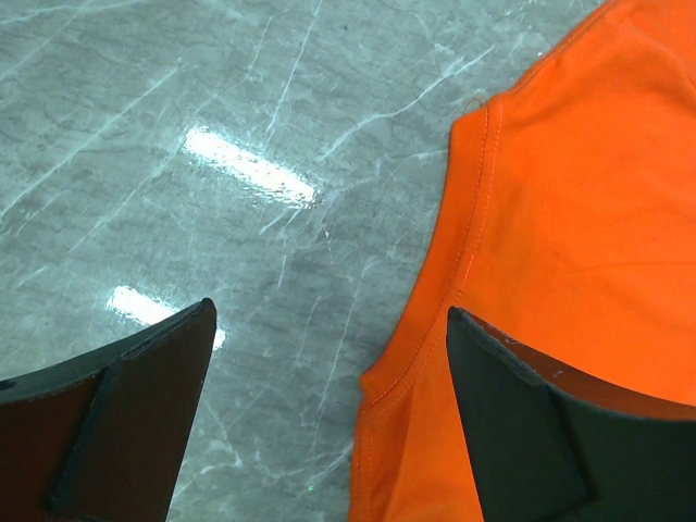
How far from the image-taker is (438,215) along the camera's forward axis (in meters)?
0.265

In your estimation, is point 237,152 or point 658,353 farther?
point 658,353

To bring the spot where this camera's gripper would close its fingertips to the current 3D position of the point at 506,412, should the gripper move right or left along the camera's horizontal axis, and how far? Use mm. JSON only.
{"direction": "right", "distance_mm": 41}

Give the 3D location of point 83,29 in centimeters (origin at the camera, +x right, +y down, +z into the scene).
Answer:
(-14.2, -12.7, 22.8)

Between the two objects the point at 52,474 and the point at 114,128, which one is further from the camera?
the point at 114,128

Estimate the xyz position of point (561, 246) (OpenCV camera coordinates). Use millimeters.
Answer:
(141, -11, 277)

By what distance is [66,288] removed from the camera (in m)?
0.235

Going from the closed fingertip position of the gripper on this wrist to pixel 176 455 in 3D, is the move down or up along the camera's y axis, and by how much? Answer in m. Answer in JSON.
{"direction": "down", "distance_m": 0.036}

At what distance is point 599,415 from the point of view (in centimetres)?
6.0

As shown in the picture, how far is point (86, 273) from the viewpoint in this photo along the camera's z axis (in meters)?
0.236

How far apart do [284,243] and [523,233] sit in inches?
5.96

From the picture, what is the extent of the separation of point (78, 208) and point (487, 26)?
265 mm

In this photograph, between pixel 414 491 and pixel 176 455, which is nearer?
pixel 176 455

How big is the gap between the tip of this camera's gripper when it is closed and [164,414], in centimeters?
6.1

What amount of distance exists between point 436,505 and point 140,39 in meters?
0.331

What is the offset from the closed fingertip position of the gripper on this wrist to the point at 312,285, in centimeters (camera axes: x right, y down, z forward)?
(-1.4, -0.5, 10.7)

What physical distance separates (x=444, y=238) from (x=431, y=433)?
4.85 inches

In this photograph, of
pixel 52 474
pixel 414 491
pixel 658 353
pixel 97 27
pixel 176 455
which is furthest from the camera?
pixel 658 353

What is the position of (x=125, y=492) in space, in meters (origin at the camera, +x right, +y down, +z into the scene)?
(-0.048, 0.050, 0.091)

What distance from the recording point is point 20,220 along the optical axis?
0.228 metres

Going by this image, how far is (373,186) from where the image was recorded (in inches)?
10.16

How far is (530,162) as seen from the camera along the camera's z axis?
26.9cm

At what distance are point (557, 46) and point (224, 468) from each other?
335 mm

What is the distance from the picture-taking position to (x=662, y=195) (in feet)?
0.939

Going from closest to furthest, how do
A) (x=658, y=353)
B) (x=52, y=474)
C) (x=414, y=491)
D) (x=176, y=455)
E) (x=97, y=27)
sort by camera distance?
(x=52, y=474) → (x=176, y=455) → (x=97, y=27) → (x=414, y=491) → (x=658, y=353)

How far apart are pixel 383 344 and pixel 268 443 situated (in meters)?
0.093

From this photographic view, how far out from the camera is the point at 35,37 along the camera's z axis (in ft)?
0.736
